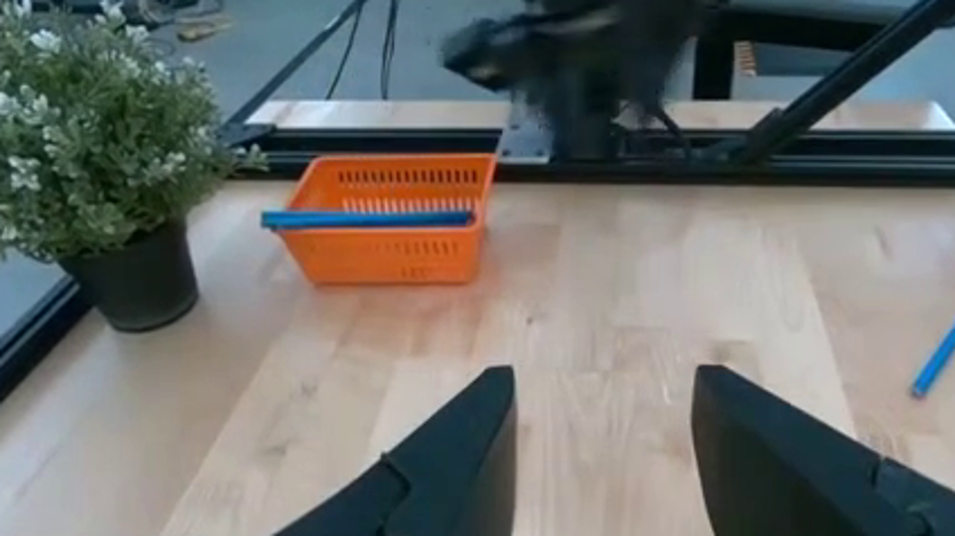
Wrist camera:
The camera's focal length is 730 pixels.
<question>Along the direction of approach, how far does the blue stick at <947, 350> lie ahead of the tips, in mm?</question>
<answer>Estimated 323 millimeters.</answer>
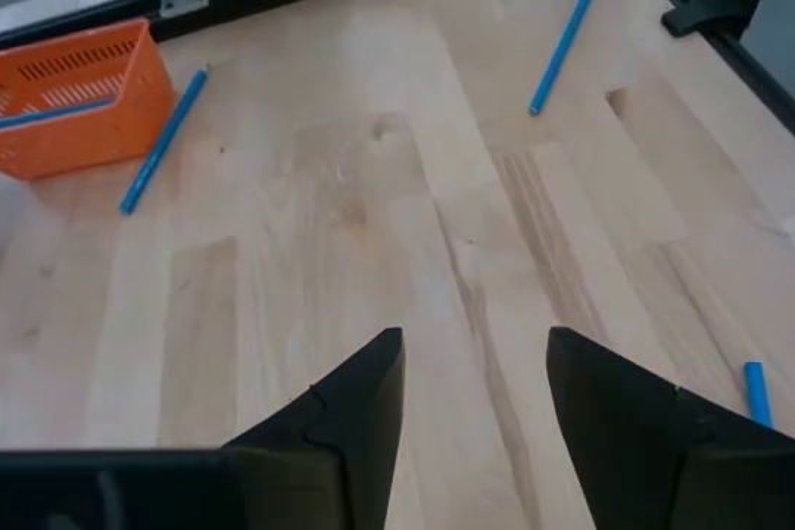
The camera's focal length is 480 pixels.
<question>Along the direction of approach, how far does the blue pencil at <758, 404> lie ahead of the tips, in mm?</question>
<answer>Estimated 92 millimeters.</answer>
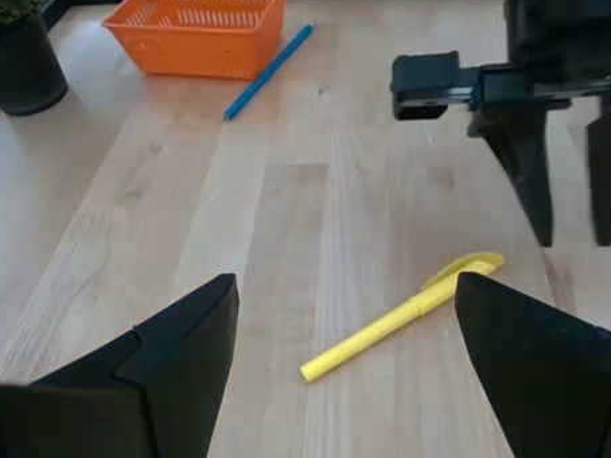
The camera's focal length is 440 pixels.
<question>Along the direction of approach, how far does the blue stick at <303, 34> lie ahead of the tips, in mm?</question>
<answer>Estimated 398 millimeters.</answer>
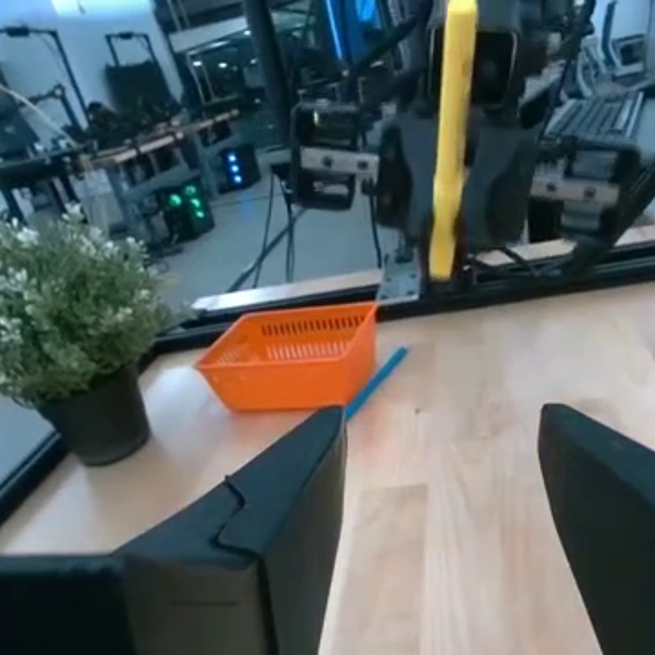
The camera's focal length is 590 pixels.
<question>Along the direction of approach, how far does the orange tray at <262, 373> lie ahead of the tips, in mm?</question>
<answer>Estimated 387 millimeters.</answer>
